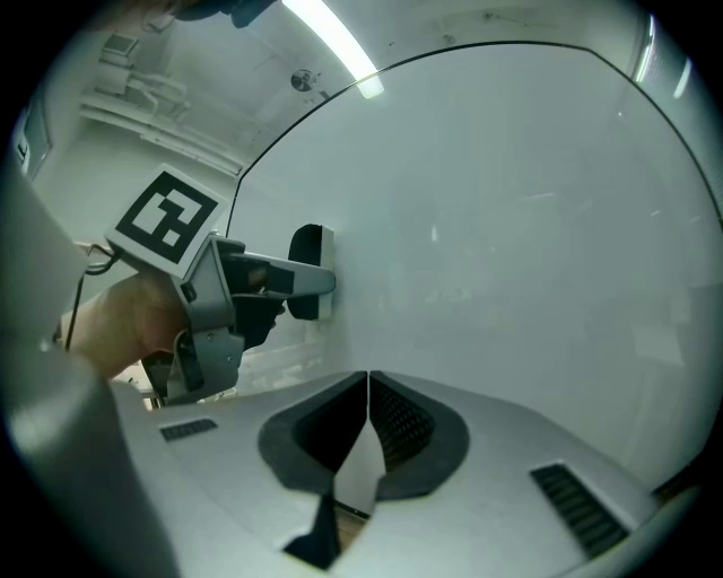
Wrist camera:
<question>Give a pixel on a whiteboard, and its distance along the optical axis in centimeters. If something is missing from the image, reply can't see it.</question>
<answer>(x=508, y=227), 12.0 cm</answer>
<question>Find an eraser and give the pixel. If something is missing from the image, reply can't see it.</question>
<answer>(x=305, y=244)</answer>
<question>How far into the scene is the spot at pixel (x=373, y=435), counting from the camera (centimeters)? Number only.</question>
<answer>16.2</answer>
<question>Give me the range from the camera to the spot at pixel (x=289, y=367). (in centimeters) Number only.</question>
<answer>24.1</answer>
